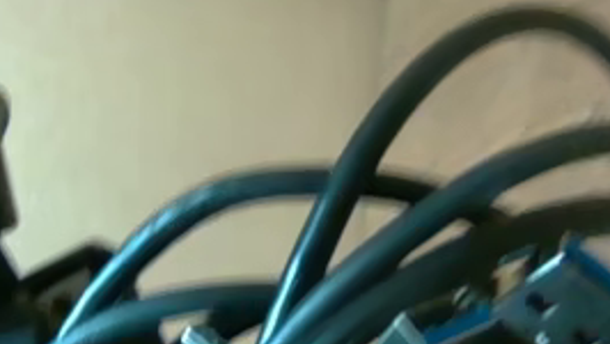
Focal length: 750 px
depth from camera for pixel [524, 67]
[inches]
approx. 25.1 in

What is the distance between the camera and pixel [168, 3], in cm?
approx. 98.1 cm

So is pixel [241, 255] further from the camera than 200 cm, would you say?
no

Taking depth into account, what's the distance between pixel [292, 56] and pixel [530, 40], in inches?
approx. 17.1 in

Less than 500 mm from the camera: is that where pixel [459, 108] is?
no

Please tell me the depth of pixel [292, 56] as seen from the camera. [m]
approx. 1.011 m

